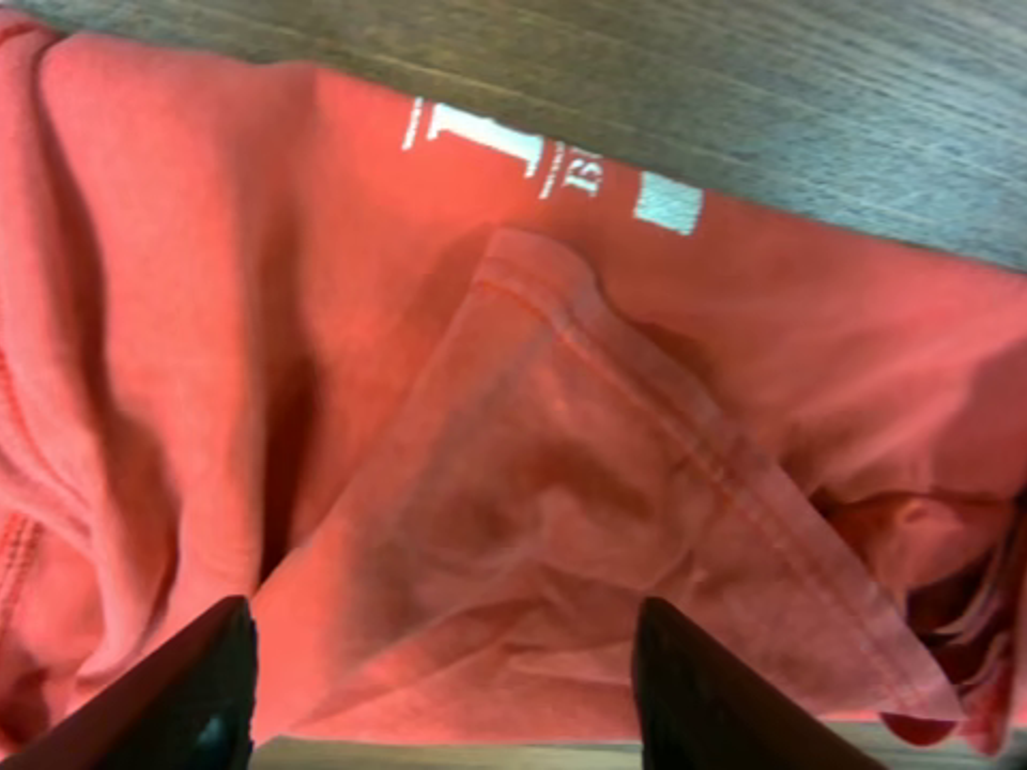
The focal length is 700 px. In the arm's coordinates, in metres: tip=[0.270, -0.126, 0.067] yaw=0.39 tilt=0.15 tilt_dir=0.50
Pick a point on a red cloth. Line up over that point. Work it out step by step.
Red cloth: at (403, 375)
Going straight down, the gripper lands at: (406, 432)
Error right in the picture: about 0.000 m
Error up in the picture: about 0.009 m
Picture right, in the arm's axes = (cos(yaw), sin(yaw)) = (cos(0.39), sin(0.39)) = (0.925, 0.380)
Picture up, in the arm's axes = (-sin(yaw), cos(yaw)) = (-0.380, 0.925)
Move = error right * picture right + error up * picture up = 0.000 * (0.925, 0.380) + 0.009 * (-0.380, 0.925) = (-0.003, 0.008) m
Goal = tip + move = (0.270, -0.126) + (-0.003, 0.008) = (0.267, -0.118) m
Distance to move = sqrt((-0.003)^2 + 0.008^2) = 0.009 m
Lined up before moving (within 0.02 m)? 0.009 < 0.02, so yes
